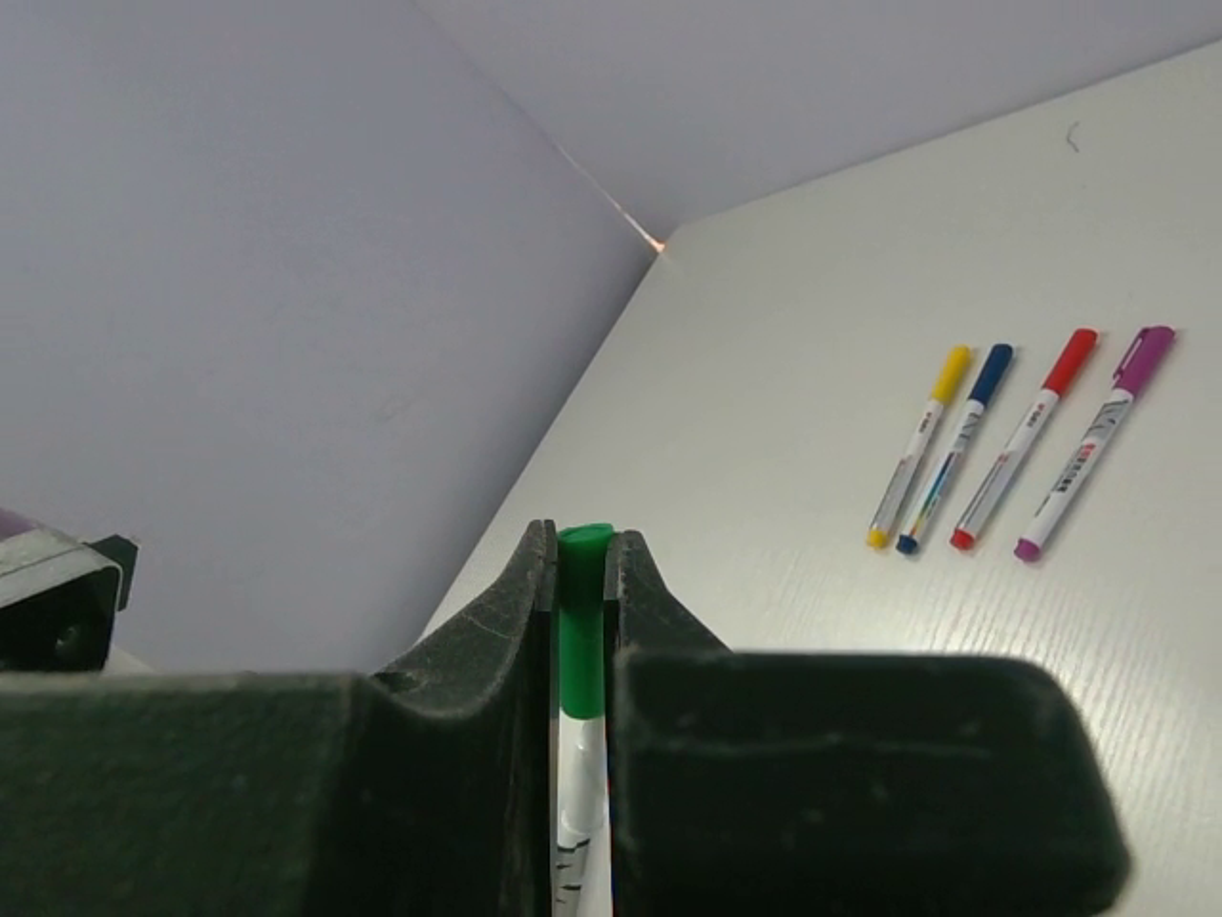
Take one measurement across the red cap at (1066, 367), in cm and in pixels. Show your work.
True size ≈ 4.0 cm
Edge pixels: (1053, 390), (1089, 329)
Apparent size = √((1089 − 1053)² + (390 − 329)²) = 71 px
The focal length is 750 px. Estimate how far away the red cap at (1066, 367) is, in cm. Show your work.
Distance = focal length × true size ÷ apparent size = 750 × 4.0 ÷ 71 = 42.3 cm
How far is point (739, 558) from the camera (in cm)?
50.2
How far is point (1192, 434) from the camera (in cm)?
34.1
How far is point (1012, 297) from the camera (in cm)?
47.0
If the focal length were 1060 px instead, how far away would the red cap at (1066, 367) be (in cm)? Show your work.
Distance = focal length × true size ÷ apparent size = 1060 × 4.0 ÷ 71 = 59.7 cm
